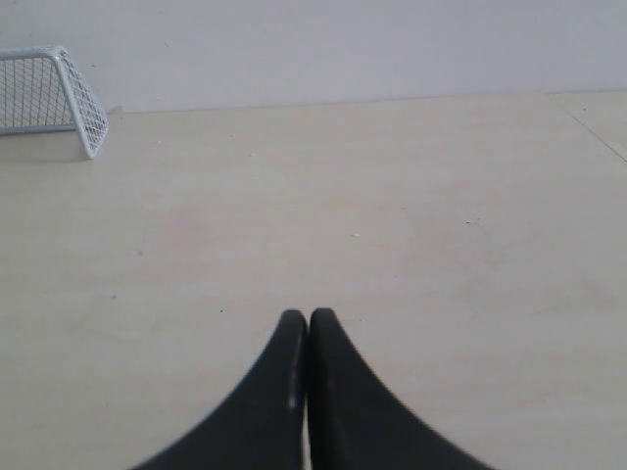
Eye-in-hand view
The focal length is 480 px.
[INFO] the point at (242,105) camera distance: 67.8 cm.
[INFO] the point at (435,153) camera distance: 54.6 cm.
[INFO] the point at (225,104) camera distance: 67.6 cm.
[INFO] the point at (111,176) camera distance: 52.9 cm.
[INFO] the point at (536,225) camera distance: 42.4 cm.
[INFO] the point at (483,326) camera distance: 33.3 cm.
